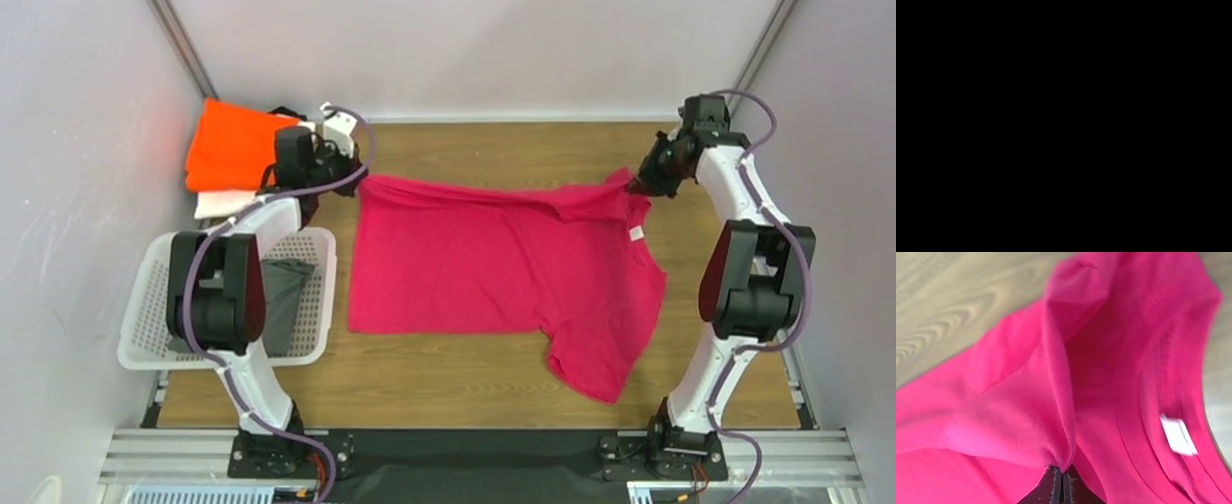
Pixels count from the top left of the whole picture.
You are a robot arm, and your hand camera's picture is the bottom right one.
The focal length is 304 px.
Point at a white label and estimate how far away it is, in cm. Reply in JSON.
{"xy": [1177, 434], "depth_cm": 23.1}
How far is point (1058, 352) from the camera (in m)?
0.23
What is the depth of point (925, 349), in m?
0.32
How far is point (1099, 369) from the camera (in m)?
0.24
